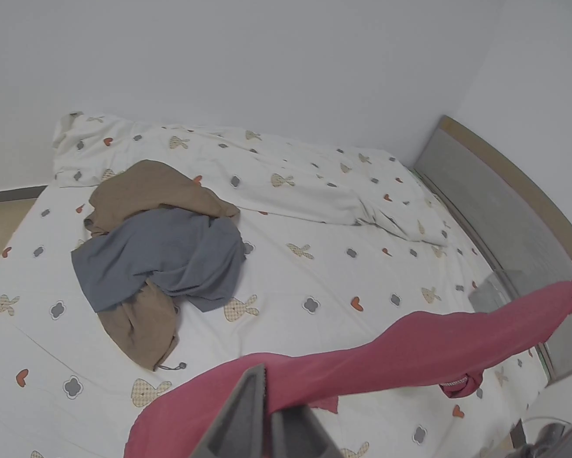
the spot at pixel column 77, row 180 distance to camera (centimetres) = 61
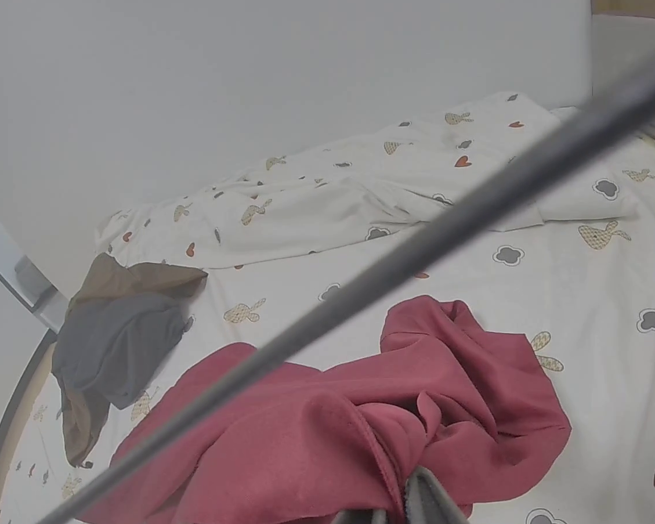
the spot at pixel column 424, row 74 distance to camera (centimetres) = 86
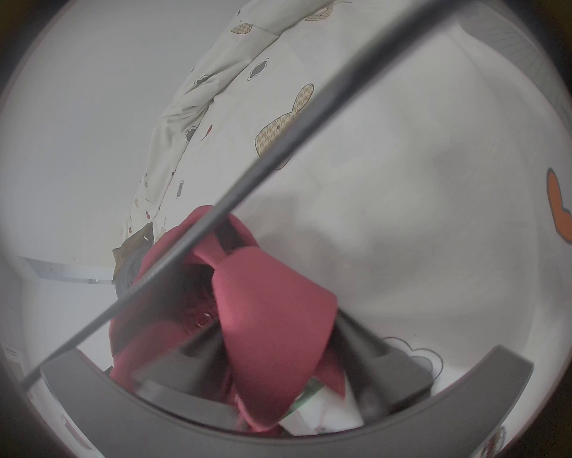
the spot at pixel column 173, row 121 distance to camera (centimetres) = 28
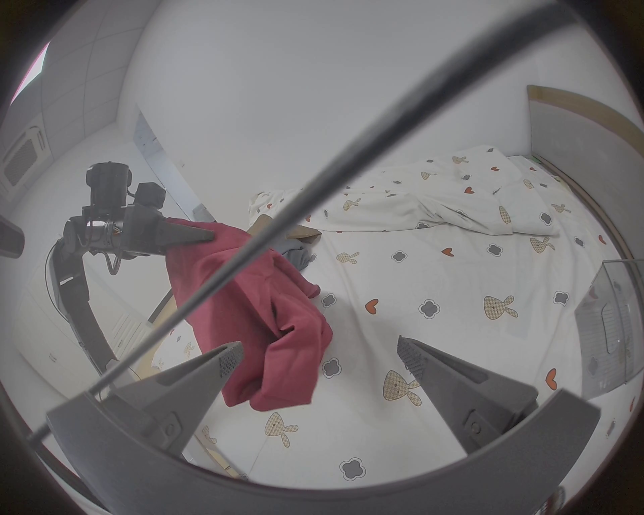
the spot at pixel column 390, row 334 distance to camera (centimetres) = 35
